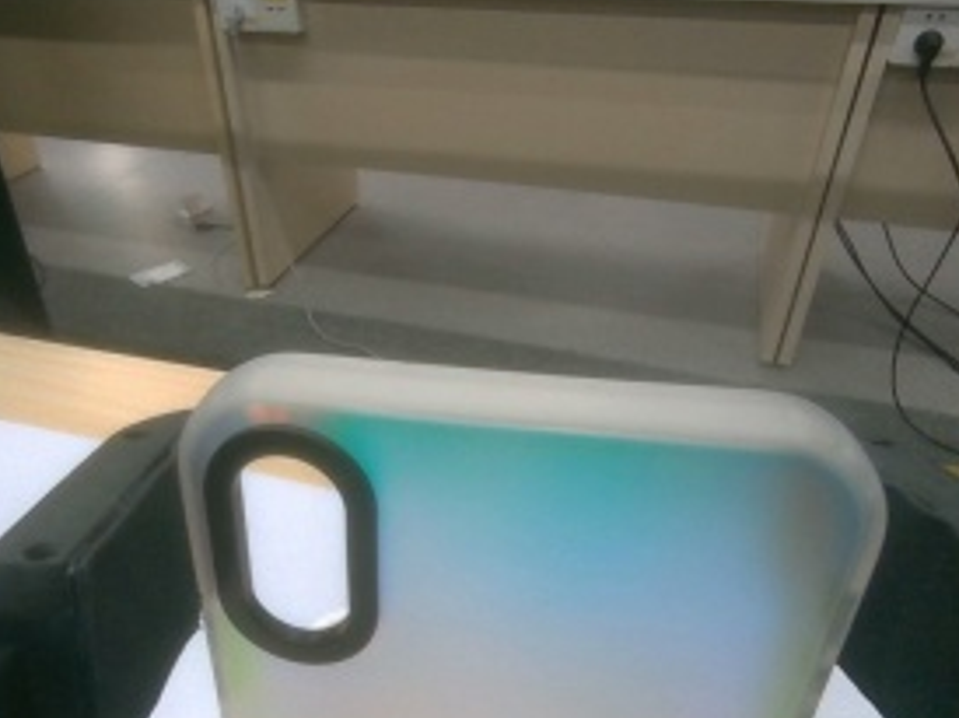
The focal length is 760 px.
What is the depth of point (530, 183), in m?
1.519
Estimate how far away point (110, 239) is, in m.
2.086
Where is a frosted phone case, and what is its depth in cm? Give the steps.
Position in the image: (617, 534)
Endpoints: (204, 588), (859, 588)
Size in the image = 859 - 204 = 655 px
Actual size ~ 6.7 cm
Depth = focal length * actual size / size in the image = 760 * 6.7 / 655 = 7.8 cm
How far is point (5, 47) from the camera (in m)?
1.659
